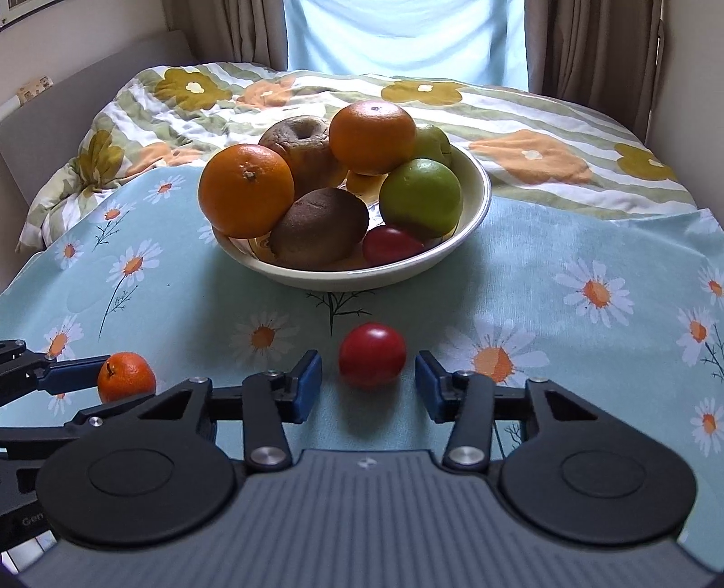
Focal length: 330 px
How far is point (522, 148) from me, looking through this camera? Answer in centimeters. 67.8
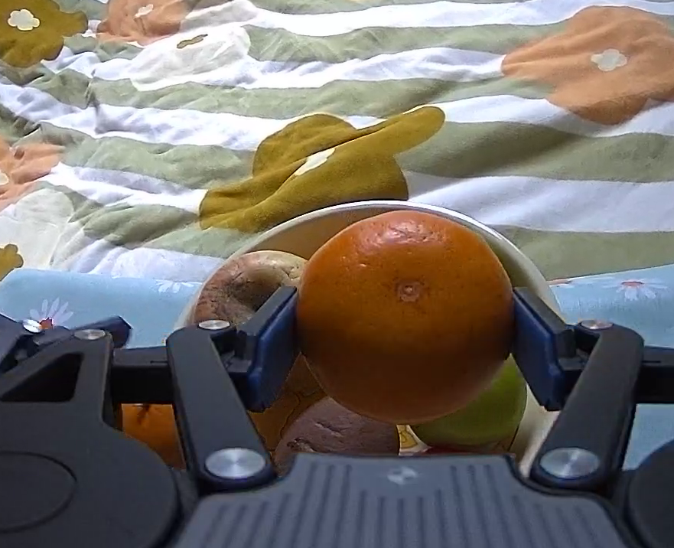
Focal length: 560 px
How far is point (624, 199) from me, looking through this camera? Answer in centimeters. 52.7
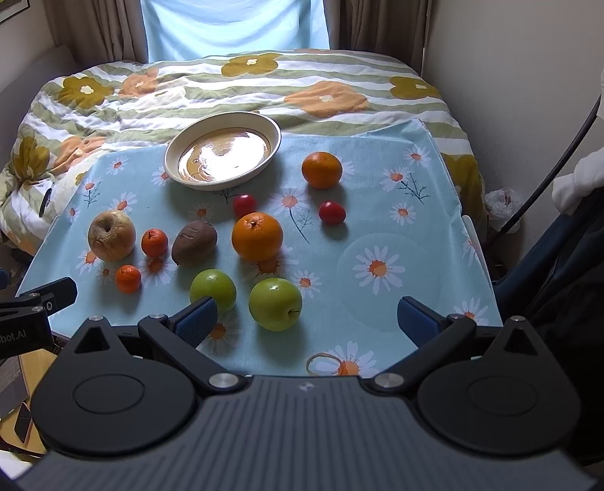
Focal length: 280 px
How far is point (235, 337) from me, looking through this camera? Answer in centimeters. 28.5
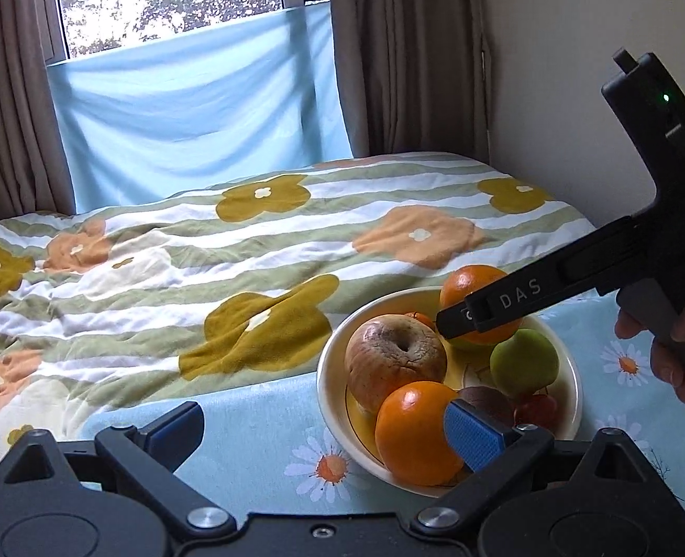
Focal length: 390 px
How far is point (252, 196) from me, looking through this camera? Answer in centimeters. 106.5
